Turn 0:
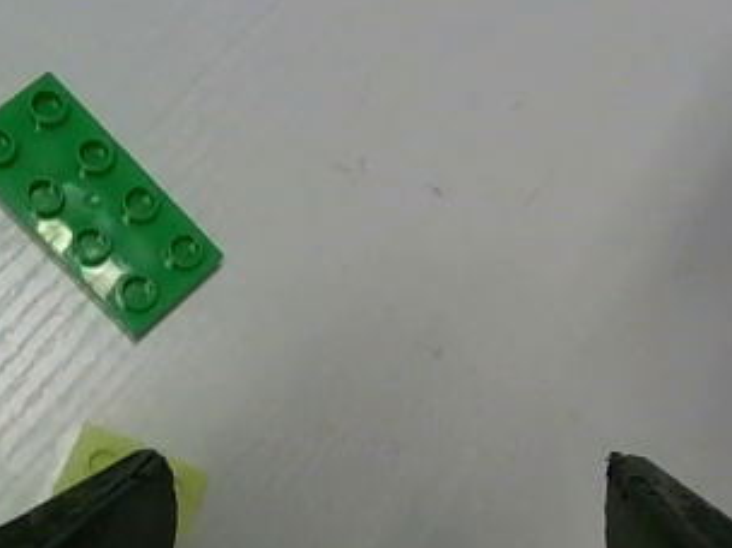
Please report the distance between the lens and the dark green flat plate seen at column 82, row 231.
9.4 inches

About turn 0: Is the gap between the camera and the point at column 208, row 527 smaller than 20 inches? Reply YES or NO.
YES

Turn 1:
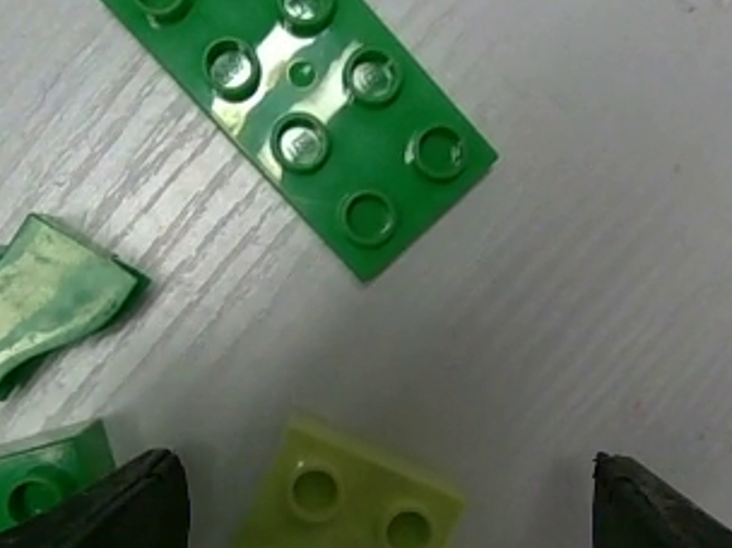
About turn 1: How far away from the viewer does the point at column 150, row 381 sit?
6.5 inches

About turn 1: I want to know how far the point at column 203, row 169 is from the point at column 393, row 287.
1.5 inches

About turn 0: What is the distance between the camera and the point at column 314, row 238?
10.6 inches

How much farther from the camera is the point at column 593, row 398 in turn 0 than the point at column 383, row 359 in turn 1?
4.7 inches

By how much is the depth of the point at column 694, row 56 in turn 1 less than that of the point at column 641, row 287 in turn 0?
5.0 inches

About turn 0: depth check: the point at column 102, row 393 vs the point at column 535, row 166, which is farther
the point at column 535, row 166

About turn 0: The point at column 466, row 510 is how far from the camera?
10.5 inches

